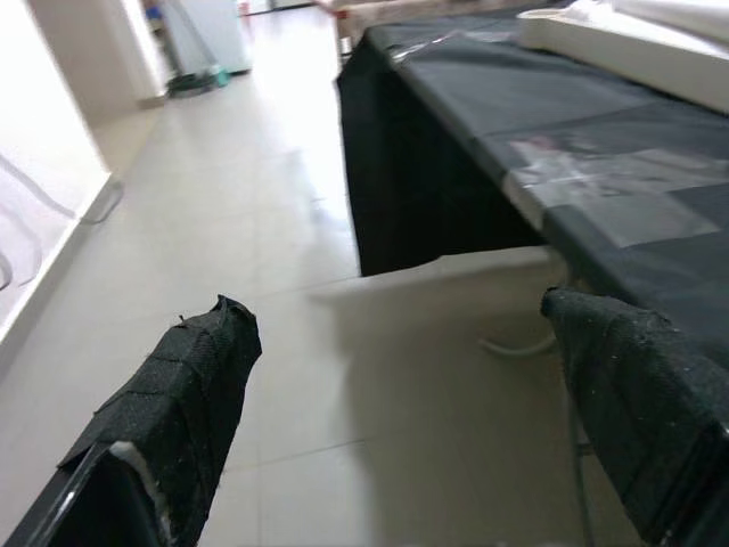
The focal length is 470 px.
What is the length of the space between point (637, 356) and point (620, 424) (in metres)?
0.013

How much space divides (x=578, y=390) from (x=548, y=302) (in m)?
0.023

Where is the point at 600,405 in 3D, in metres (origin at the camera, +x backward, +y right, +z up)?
(-0.083, 0.042, -0.024)

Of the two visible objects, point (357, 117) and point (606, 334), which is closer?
point (606, 334)

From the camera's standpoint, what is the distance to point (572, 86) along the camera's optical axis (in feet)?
1.449

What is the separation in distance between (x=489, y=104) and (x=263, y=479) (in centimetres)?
80.6

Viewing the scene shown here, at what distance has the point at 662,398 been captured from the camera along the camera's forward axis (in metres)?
0.067

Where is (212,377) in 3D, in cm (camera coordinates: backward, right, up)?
(-7.9, -2.6, -1.8)

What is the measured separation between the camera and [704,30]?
1.318ft

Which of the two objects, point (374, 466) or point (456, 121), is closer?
point (456, 121)

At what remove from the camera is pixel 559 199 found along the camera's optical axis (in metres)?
0.274

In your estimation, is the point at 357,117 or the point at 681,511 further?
the point at 357,117

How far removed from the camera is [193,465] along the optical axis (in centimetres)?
7.3

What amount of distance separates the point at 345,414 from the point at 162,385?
38.45 inches

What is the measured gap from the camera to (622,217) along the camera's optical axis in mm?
251

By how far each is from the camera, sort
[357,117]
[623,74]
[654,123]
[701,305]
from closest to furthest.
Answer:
[701,305]
[654,123]
[623,74]
[357,117]

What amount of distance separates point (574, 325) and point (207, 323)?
2.82 inches

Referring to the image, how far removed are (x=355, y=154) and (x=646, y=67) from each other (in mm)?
591

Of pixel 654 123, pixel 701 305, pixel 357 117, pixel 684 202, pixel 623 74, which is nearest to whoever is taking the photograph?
pixel 701 305

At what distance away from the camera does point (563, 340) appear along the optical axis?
96 millimetres

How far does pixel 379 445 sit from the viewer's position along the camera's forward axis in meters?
0.934

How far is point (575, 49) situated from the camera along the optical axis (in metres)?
0.517

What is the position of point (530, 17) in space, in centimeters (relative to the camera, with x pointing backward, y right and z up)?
(-57.2, 20.5, 32.2)
